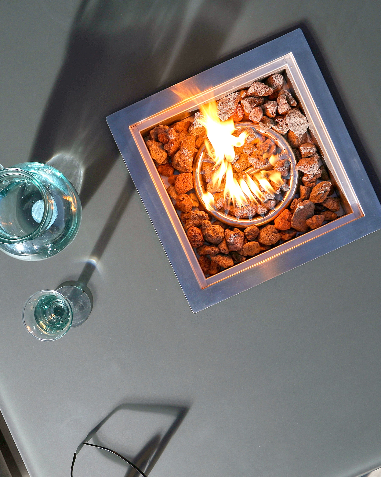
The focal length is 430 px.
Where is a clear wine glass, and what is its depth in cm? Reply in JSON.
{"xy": [47, 315], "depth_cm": 69.6}
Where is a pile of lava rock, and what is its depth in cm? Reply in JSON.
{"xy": [250, 238], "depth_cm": 70.4}
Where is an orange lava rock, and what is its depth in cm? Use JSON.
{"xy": [302, 215], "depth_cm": 69.0}
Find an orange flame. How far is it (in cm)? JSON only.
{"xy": [224, 167], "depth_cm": 70.5}
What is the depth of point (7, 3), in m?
0.707
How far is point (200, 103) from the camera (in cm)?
67.9
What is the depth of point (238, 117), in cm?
69.4
